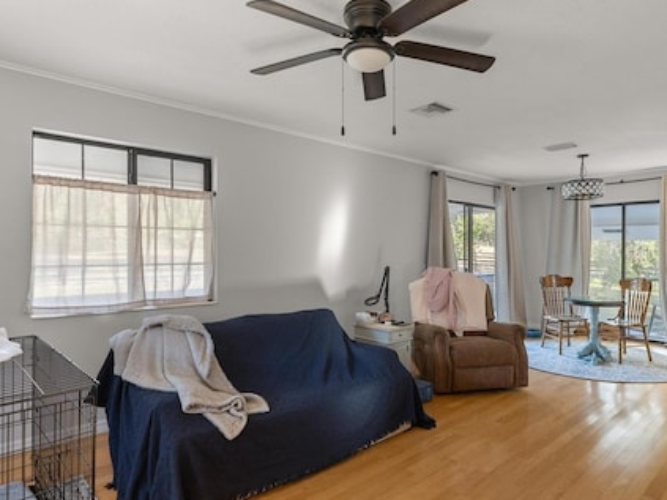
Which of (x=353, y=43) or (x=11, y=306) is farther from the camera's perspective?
(x=11, y=306)

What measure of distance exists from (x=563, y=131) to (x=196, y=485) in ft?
13.6

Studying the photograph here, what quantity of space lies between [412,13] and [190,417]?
7.02ft

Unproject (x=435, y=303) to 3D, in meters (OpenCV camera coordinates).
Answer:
(1.04, 0.54, 4.51)

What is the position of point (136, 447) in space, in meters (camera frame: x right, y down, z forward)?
(-0.96, 0.98, 2.35)

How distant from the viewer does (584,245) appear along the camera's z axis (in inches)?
260

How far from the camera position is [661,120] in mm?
3791

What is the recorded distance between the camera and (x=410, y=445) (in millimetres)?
3049

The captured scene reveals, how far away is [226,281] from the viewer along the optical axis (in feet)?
13.0

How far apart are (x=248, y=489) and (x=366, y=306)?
2.75 meters

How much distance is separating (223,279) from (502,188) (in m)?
4.78

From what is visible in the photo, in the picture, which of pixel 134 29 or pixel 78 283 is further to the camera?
pixel 78 283

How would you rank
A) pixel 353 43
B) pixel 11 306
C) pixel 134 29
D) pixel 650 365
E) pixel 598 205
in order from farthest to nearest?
pixel 598 205 > pixel 650 365 > pixel 11 306 > pixel 134 29 > pixel 353 43

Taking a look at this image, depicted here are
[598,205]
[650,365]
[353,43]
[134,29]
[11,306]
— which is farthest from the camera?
[598,205]

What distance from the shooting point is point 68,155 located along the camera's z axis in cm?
342

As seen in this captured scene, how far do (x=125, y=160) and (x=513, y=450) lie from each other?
11.4ft

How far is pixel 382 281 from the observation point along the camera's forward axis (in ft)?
16.9

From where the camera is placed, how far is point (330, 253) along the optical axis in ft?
15.4

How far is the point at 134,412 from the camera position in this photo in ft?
8.15

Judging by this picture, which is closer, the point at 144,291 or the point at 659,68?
the point at 659,68

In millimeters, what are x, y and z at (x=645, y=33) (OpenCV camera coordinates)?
(1673, -1156, 2309)

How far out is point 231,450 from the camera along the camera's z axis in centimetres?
240

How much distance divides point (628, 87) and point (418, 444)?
290 centimetres
